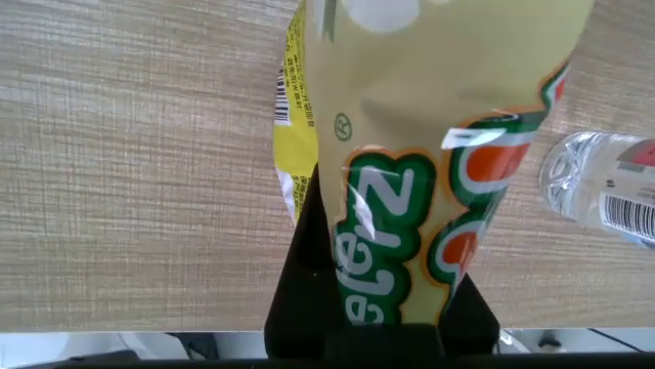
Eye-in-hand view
(1) Is the distance from the camera to the spot at 112,261 smaller than the distance from the camera to the spot at 491,264?
(A) Yes
(B) No
Solution: (A) Yes
(2) If you measured straight from the spot at 32,78 to the spot at 231,215 with a ruler, what would you get?
(A) 113 millimeters
(B) 208 millimeters
Solution: (A) 113 millimeters
(3) What's the distance to the spot at 20,55 from the camera position?
(A) 152 millimeters
(B) 96 millimeters
Solution: (A) 152 millimeters
(4) Looking at this photo, would you say the spot at 59,16 is nearer to the camera than the spot at 257,262?
(A) Yes
(B) No
Solution: (A) Yes
